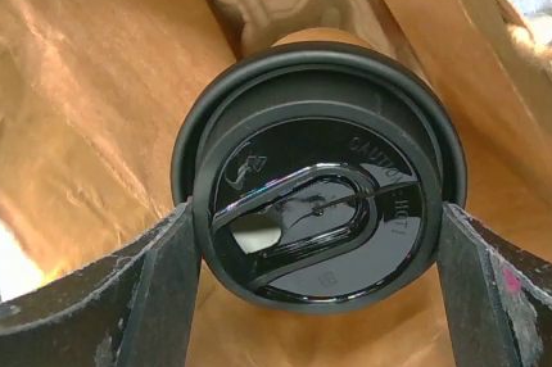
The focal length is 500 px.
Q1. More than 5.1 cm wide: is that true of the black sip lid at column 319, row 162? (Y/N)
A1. Y

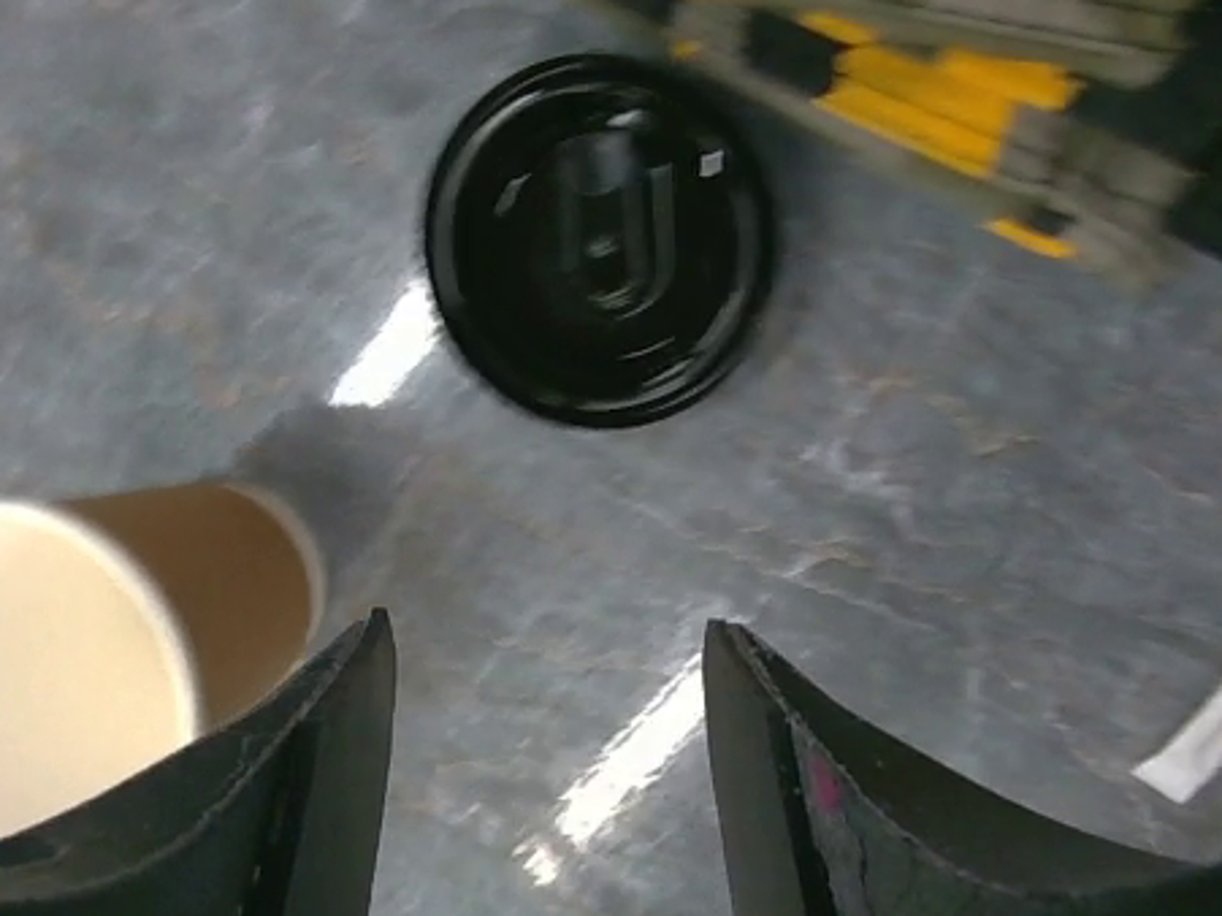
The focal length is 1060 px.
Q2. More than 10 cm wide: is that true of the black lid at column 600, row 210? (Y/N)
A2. N

